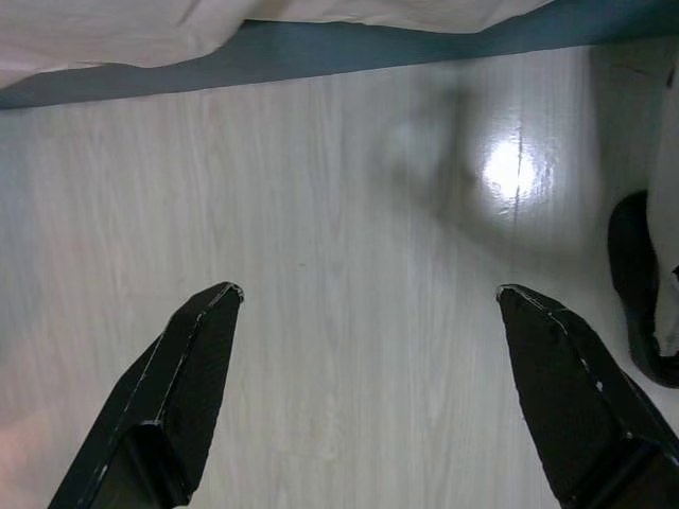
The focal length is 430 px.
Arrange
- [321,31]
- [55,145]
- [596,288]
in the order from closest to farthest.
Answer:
[321,31], [596,288], [55,145]

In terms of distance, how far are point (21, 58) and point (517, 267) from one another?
533mm

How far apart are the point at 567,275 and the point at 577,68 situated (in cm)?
22.6

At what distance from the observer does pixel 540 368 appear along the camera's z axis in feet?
0.294

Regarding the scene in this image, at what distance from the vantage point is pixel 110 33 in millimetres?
305

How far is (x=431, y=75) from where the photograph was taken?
50.3 centimetres

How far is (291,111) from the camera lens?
1.852 ft

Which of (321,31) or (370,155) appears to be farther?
(370,155)

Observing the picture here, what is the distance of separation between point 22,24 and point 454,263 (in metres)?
0.463

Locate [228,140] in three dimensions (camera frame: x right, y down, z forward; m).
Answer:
(-0.159, -0.158, 0.602)

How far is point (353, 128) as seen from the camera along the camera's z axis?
54.3 centimetres

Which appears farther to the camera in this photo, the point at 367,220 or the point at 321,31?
the point at 367,220

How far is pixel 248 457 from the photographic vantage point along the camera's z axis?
0.698 meters

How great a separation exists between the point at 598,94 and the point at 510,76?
3.62 inches

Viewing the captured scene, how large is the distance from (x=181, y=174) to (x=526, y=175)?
472 mm

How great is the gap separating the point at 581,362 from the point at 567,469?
0.021 meters

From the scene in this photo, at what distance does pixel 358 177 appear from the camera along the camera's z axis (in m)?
0.554

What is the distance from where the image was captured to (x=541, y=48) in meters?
0.451

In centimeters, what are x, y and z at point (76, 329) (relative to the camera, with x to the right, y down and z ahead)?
(-48.1, 13.6, 77.9)

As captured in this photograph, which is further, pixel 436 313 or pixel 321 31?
pixel 436 313

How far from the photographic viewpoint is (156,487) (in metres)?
0.073

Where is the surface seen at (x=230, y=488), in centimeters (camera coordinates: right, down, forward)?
(-18.7, 39.3, 72.2)

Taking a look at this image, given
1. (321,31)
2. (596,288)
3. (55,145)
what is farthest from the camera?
(55,145)
